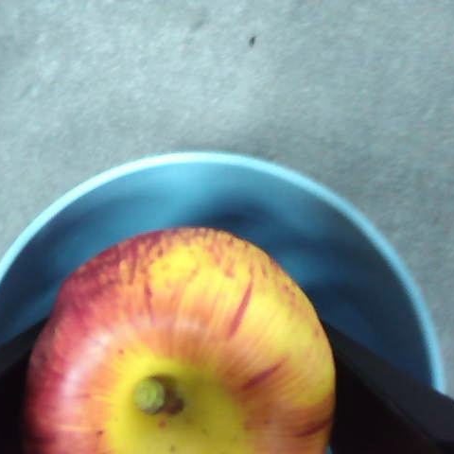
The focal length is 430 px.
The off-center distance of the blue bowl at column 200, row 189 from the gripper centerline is 0.006 m right.
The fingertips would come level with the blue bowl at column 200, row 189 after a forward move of 0.021 m.
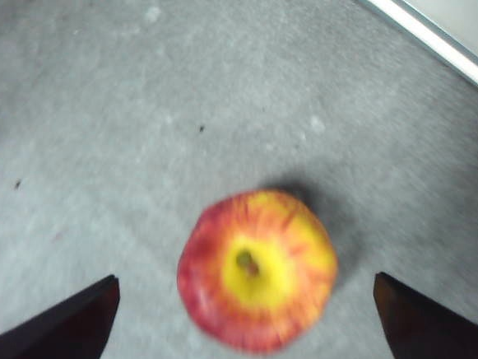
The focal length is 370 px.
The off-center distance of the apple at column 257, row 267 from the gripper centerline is 0.003 m right.
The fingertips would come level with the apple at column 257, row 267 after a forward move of 0.030 m.
